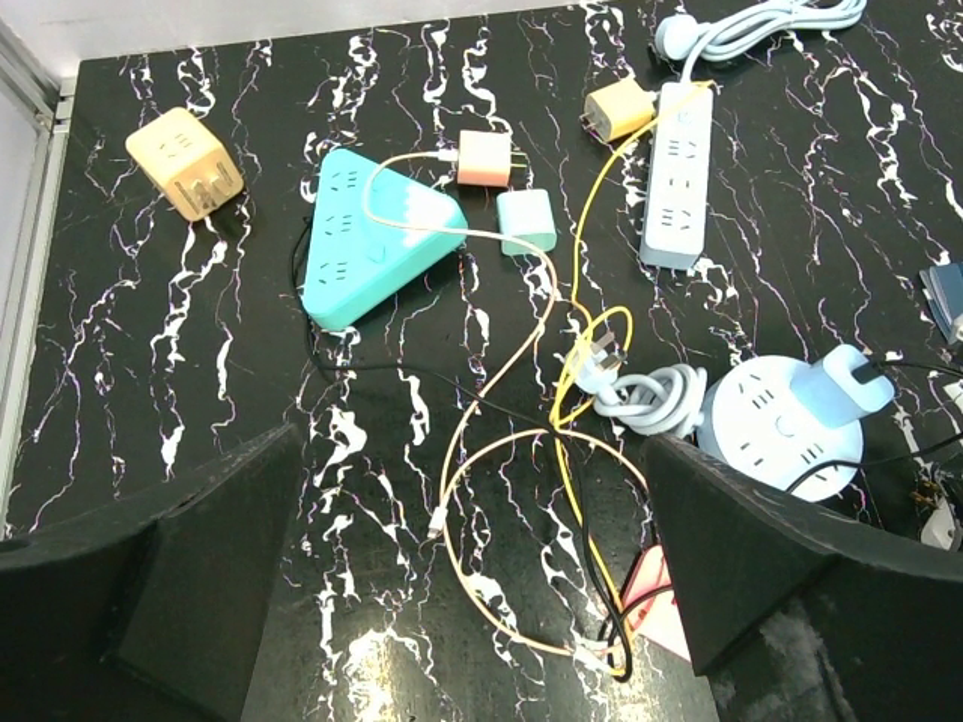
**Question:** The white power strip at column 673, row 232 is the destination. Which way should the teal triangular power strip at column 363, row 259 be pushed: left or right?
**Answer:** right

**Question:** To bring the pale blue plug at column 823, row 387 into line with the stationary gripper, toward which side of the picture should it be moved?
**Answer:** left

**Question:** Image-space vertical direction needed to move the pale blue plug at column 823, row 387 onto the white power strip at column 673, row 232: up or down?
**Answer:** up

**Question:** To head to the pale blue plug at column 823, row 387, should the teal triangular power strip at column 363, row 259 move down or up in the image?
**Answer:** down

